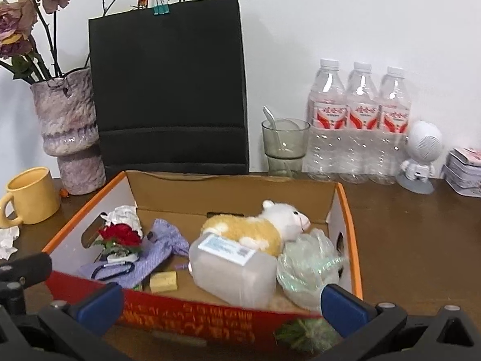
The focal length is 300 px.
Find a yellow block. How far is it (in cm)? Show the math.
Position in the image: (165, 281)
Endpoints: (149, 283), (177, 280)
Apparent span = sqrt((177 - 149)^2 + (283 - 280)^2) = 28 px
Physical span ≈ 3.2 cm
Distance from the camera = focal length * physical span / apparent span = 300 * 3.2 / 28 = 34.3 cm
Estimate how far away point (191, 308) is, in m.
0.25
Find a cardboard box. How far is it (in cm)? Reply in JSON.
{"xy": [178, 198], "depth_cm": 46.4}
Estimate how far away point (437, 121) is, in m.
0.49
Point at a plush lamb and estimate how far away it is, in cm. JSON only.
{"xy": [280, 222], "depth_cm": 36.3}
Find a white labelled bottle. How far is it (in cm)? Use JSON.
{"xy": [361, 90], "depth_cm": 45.8}
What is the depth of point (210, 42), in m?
0.39
